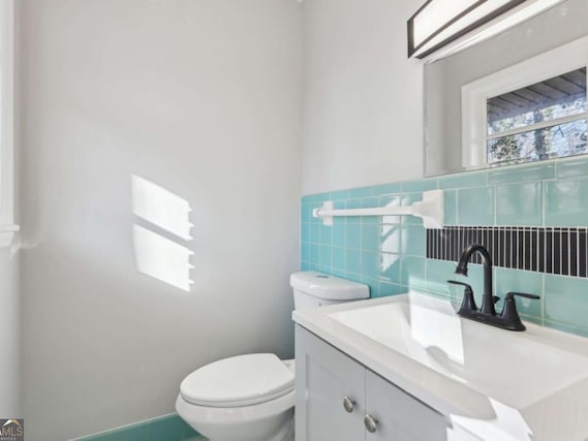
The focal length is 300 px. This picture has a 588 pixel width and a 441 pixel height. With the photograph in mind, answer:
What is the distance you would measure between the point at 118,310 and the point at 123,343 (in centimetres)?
16

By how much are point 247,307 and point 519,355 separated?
123 cm

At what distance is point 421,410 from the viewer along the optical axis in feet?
1.65

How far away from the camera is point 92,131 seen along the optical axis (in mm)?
1324

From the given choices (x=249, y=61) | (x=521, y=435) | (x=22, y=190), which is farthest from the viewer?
(x=249, y=61)

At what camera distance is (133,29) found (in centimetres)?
140

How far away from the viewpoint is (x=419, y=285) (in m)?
1.06

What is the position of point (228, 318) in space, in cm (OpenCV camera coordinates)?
(-35, 52, 160)

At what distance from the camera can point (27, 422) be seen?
122cm

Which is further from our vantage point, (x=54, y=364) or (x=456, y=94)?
(x=54, y=364)

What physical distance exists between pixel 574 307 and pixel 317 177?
118 cm

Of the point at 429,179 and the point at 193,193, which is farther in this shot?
the point at 193,193

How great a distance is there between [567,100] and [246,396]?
1.29 m

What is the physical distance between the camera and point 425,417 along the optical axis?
0.50 meters

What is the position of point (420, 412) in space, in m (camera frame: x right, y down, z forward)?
(0.21, 0.32, 0.51)

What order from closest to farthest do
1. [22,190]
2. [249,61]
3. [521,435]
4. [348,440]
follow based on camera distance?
[521,435]
[348,440]
[22,190]
[249,61]

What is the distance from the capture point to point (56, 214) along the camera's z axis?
127cm

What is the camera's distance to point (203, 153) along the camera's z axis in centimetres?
154

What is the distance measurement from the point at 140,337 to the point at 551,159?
1660mm

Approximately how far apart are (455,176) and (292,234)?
3.28ft

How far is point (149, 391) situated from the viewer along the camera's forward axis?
4.67 feet

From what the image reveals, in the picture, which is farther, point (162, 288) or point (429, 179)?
point (162, 288)

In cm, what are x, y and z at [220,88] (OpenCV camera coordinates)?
(-39, -70, 158)
